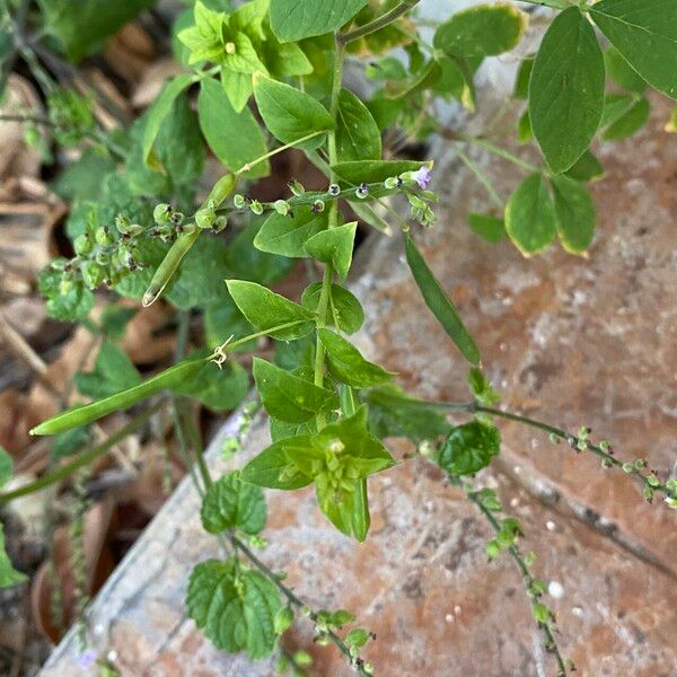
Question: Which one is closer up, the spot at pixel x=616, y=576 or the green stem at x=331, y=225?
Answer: The green stem at x=331, y=225.

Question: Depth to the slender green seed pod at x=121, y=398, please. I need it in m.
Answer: About 0.297 m.

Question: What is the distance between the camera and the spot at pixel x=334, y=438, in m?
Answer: About 0.289 m.

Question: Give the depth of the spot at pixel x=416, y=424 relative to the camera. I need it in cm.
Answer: About 40.6 cm.

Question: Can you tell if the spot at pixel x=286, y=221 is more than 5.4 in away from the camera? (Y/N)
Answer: Y.

